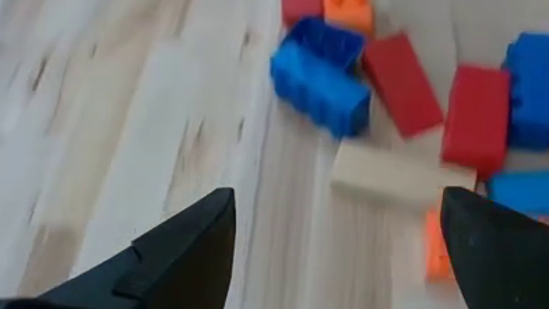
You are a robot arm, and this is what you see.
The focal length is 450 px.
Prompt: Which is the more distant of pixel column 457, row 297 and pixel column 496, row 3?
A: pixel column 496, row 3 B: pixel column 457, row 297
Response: A

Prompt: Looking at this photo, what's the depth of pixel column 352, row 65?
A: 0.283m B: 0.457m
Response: A

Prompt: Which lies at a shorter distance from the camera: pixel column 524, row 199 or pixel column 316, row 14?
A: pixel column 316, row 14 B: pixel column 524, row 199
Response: B

